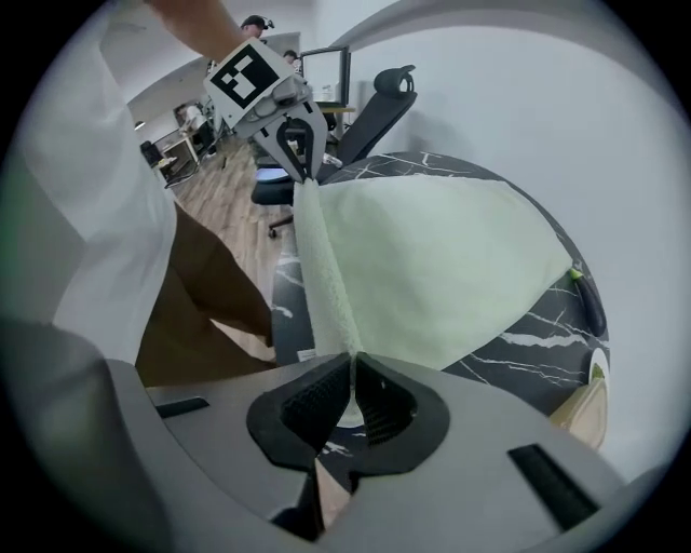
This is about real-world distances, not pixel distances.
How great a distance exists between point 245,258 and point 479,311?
4.144ft

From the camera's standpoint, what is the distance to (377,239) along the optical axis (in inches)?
7.89

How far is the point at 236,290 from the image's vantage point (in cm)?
35.1

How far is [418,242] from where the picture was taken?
0.199m

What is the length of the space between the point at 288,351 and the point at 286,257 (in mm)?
108

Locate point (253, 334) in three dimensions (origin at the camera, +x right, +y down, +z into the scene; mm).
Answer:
(-368, 220, 528)

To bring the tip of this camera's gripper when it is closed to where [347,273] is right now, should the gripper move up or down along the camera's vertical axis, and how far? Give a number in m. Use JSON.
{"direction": "up", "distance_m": 0.054}

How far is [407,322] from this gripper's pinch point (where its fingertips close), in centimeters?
7.3

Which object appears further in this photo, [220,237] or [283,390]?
[220,237]

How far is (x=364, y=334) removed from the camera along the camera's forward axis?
144mm

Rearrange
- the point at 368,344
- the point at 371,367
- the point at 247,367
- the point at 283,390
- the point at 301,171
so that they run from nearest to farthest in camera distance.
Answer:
1. the point at 283,390
2. the point at 371,367
3. the point at 368,344
4. the point at 301,171
5. the point at 247,367

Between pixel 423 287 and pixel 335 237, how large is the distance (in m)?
0.121

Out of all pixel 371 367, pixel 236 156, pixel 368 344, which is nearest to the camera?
pixel 371 367

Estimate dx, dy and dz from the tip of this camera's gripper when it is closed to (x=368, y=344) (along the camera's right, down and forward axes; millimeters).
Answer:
(21, 9, 33)

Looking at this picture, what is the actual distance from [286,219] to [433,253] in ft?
3.722

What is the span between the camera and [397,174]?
1.002 feet

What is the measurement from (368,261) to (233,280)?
0.337m

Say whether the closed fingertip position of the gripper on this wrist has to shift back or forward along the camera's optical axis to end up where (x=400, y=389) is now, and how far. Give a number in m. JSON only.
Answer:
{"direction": "back", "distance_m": 0.044}

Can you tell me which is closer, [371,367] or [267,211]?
[371,367]

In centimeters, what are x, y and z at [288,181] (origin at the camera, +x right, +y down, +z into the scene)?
(-31.4, -45.7, 70.8)

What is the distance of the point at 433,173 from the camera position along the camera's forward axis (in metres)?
0.323

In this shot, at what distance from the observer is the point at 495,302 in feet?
0.515

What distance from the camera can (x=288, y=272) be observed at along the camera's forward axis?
0.179 m

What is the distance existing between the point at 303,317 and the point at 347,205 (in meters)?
0.170

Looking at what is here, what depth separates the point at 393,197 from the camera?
0.813ft

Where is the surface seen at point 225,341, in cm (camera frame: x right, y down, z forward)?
(-23.6, 12.4, 24.4)

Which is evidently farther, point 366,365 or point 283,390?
point 366,365
